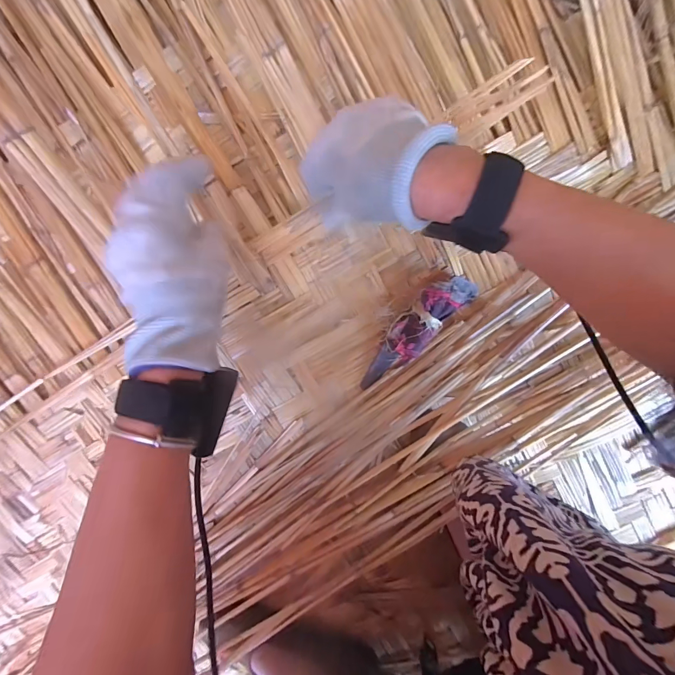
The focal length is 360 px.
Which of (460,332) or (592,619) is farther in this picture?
(460,332)

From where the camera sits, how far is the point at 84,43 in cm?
33.3

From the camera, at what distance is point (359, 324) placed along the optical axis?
0.36m

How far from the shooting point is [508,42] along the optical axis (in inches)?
12.45

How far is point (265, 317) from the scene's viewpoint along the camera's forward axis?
0.36 m

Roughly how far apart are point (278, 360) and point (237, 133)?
0.720 ft

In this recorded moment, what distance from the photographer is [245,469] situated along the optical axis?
0.40 meters

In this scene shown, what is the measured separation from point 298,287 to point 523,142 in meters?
0.25

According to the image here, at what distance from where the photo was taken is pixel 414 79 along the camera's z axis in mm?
318

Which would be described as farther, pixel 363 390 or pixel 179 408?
pixel 363 390

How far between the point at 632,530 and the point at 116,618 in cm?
52.2

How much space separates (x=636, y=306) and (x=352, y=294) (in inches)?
8.54

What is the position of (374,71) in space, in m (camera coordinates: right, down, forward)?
(0.034, -0.240, 0.322)

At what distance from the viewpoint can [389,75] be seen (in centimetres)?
32.1

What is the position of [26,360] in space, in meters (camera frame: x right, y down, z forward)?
(-0.328, 0.024, 0.375)

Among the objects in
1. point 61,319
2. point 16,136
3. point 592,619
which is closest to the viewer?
point 592,619

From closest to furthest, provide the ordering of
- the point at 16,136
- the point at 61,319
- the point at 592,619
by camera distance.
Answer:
1. the point at 592,619
2. the point at 16,136
3. the point at 61,319

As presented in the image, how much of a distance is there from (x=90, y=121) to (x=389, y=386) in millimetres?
390

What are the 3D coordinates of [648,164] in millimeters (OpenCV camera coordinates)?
(289, -161, 331)

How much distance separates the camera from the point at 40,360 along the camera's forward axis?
0.38 meters

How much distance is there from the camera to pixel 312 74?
0.33m

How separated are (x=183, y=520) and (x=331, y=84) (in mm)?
373

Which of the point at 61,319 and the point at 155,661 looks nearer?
the point at 155,661
